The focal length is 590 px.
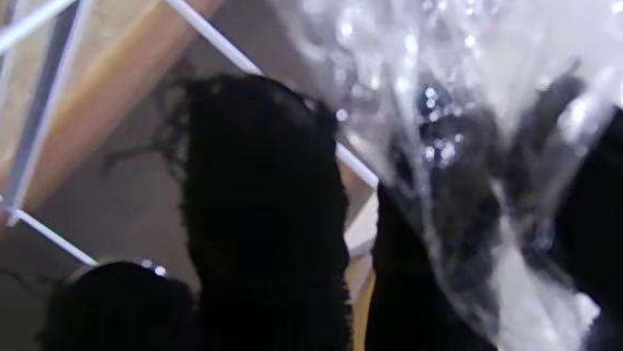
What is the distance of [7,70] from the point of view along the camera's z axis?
30.6 cm

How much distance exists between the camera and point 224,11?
49.8 cm

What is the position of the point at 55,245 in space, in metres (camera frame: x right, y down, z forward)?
(-0.175, 0.050, 0.429)

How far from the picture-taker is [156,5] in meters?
0.47

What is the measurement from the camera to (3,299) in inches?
16.38

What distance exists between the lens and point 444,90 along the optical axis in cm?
10.1

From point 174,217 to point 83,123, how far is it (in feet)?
0.30

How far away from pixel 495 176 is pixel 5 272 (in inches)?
15.95

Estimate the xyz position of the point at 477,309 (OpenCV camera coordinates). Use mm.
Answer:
(29, 23, 98)

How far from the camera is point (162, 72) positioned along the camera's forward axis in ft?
1.56

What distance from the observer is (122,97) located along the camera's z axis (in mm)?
463

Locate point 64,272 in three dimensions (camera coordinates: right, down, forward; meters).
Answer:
(-0.169, 0.068, 0.425)

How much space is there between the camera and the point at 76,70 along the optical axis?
41.3 centimetres

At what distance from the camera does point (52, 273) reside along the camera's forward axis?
1.391 feet
